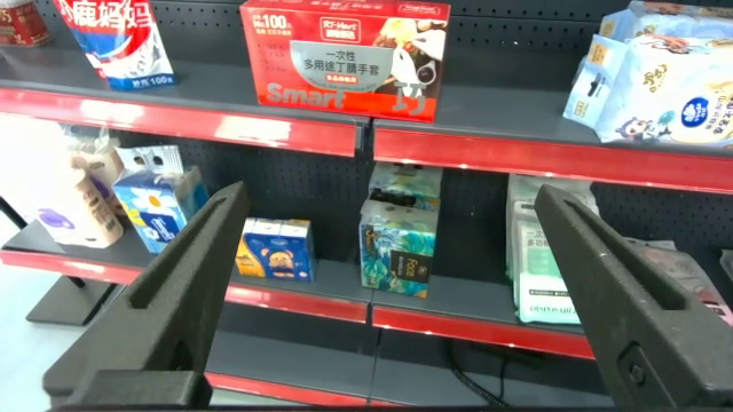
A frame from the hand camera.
<question>Is the gap between the camera and the teal carton at (399, 229) smaller than 150 centimetres?</question>
<answer>Yes</answer>
<question>Please verify whether the lens is less than 20 centimetres from the red box at (344, 57).</question>
<answer>No</answer>
<question>Check whether the distance from the camera to the point at (379, 383) is below 200 centimetres.</question>
<answer>Yes</answer>
<question>The point at (278, 253) — depth in centimeters? Roughly is fine. Don't use digits.</question>
<answer>Seventy-one centimetres</answer>
<question>From where this photo was taken, how far away is the point at (657, 100) in centimeters? Roughly is fine. Don't use digits.</question>
<answer>Forty centimetres</answer>
